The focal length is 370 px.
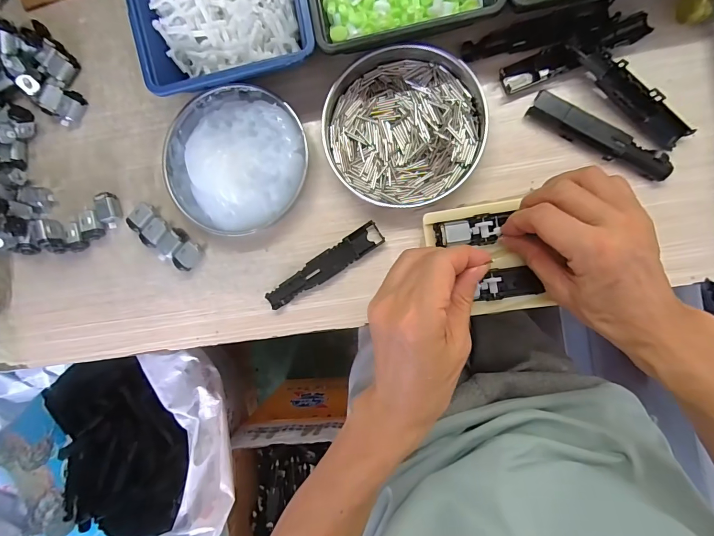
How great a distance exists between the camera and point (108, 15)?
1.229 feet

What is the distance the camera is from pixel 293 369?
3.381 feet

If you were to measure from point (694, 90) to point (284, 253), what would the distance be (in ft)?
1.22

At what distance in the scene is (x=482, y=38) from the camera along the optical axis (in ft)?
1.05

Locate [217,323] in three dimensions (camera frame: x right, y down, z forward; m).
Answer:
(-0.135, 0.053, 0.358)

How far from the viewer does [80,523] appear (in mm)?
631

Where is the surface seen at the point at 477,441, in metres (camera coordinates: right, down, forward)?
(0.116, 0.167, 0.359)

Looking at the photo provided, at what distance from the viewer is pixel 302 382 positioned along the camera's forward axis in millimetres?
980

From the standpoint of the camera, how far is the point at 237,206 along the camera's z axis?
0.33 m

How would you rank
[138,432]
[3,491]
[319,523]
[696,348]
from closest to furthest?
1. [696,348]
2. [319,523]
3. [3,491]
4. [138,432]

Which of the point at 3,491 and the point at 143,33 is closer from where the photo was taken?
the point at 143,33

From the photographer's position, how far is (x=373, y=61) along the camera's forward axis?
0.33 m

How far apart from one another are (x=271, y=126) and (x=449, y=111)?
157mm

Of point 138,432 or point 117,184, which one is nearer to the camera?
point 117,184

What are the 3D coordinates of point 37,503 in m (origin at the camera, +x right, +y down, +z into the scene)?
(-0.532, 0.391, 0.618)

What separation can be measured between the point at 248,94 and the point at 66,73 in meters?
0.19

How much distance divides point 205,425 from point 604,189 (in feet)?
1.81

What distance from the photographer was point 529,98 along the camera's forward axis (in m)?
0.32

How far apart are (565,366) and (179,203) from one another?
17.21 inches

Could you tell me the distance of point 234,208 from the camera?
326 millimetres

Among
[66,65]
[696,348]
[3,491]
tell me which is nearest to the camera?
[696,348]

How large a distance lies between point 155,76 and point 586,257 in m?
0.35

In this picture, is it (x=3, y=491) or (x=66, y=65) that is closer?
(x=66, y=65)
